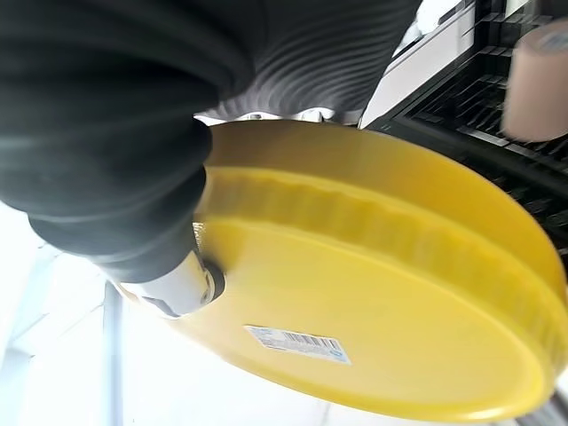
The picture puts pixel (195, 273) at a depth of 9.7 centimeters.
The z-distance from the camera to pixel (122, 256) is 6.5 centimeters.
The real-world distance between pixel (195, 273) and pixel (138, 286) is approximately 1.9 centimeters.
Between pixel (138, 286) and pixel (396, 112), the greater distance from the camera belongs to pixel (396, 112).
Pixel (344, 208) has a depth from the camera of 8.3 centimeters.
